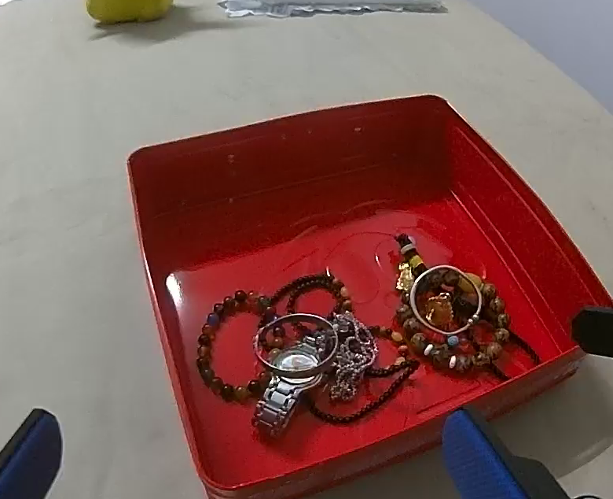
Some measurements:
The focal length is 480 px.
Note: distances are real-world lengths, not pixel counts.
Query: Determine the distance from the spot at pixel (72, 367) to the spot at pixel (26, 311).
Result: Looks like 6.2 cm.
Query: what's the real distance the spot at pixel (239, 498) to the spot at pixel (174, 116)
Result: Approximately 36.4 cm.
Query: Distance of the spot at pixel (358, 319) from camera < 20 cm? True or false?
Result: False.
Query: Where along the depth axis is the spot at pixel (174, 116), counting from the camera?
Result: 44.5 cm from the camera.
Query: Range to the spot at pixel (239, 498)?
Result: About 18.9 cm.
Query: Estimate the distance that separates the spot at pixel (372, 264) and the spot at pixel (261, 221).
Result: About 8.9 cm, straight-line.
